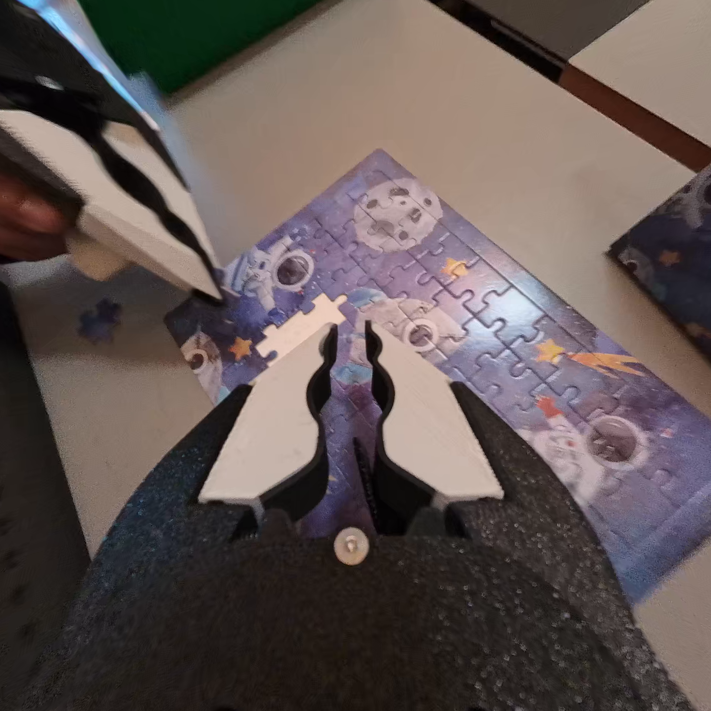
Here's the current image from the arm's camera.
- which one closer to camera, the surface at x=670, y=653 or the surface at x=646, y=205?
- The surface at x=670, y=653
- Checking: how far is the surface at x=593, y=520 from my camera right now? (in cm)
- 15.1 cm
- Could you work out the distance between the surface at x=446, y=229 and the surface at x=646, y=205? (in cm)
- 12.3 cm
